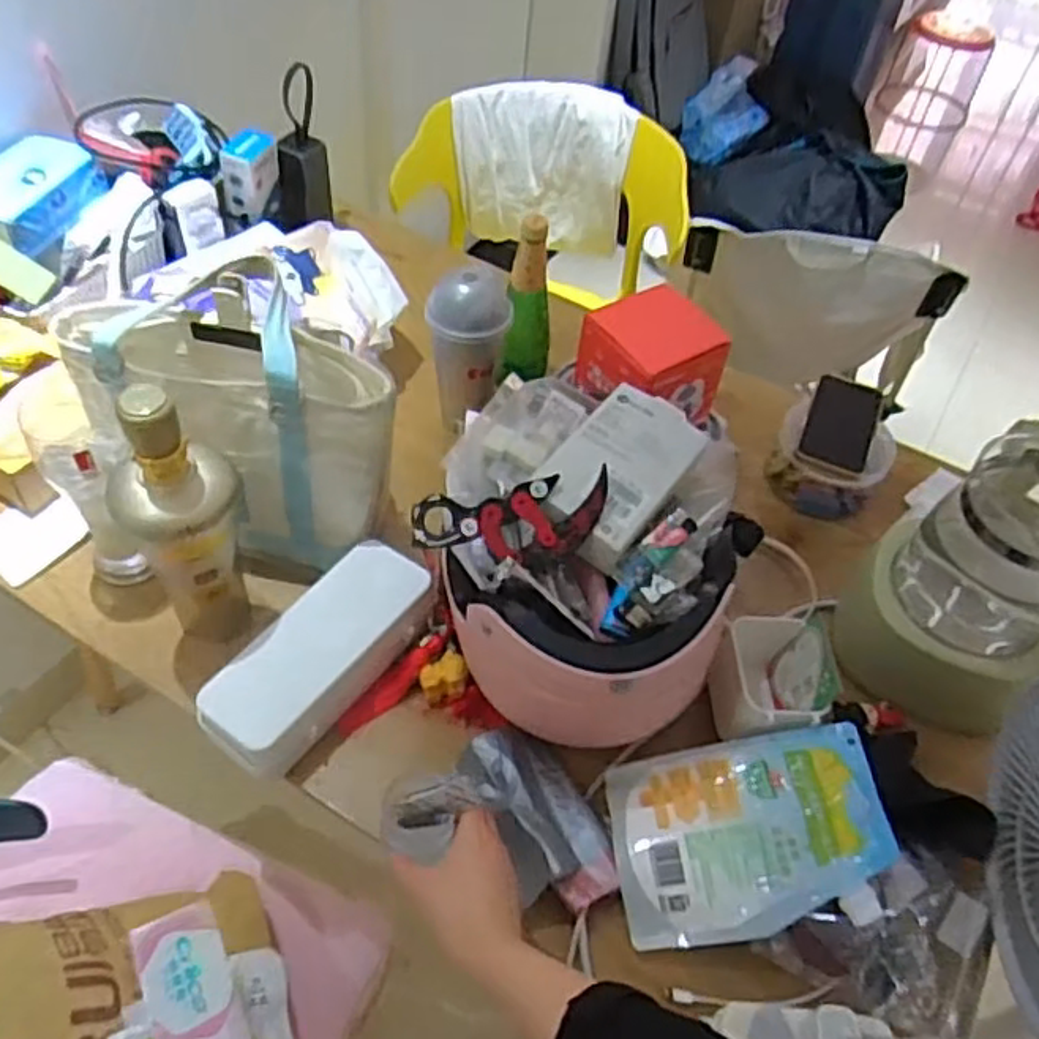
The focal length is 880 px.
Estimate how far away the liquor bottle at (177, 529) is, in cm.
71.6
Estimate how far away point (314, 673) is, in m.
0.739
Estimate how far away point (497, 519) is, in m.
0.643
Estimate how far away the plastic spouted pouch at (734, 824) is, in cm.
69.5
